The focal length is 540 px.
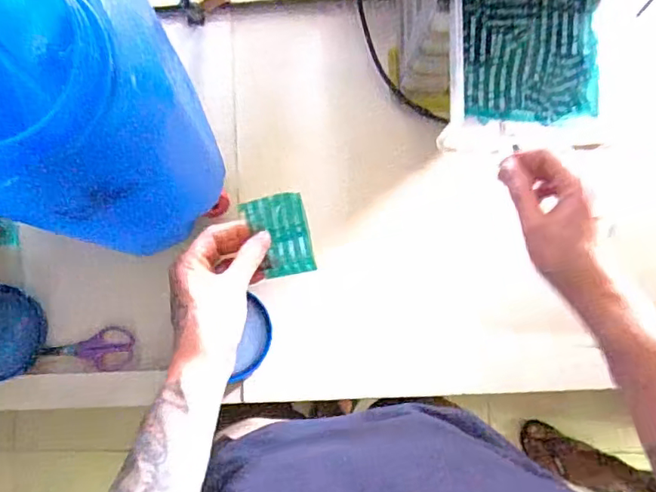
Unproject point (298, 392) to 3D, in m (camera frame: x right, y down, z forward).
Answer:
(-0.040, 0.190, 0.693)

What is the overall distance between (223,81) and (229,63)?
0.027 meters

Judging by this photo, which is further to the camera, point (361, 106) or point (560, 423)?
point (560, 423)

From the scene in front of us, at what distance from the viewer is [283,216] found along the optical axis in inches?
18.22

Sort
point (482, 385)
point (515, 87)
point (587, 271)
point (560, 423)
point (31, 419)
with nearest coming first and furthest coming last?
point (587, 271)
point (515, 87)
point (482, 385)
point (560, 423)
point (31, 419)

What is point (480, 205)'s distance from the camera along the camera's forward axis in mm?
681

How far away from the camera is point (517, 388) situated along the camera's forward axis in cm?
66.4

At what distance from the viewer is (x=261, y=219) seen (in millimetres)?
461

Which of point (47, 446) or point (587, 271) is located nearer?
point (587, 271)

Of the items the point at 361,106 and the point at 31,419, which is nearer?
the point at 361,106

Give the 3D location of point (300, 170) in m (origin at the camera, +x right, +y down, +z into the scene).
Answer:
(-0.039, -0.100, 0.732)

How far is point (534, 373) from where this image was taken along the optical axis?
2.148 feet

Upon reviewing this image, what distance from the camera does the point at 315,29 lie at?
2.428 feet

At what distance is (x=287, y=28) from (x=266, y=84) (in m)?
0.083

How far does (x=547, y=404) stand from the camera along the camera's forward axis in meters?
1.288

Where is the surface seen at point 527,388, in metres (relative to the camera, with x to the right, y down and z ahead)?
(0.236, 0.172, 0.660)

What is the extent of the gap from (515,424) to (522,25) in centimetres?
107.0

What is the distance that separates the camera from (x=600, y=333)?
0.412 meters

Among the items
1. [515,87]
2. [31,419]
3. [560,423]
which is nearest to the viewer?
[515,87]

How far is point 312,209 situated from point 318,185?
0.110 ft

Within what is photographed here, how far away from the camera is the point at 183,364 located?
0.392m

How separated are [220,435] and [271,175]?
1.122ft

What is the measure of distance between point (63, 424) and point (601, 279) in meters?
1.475
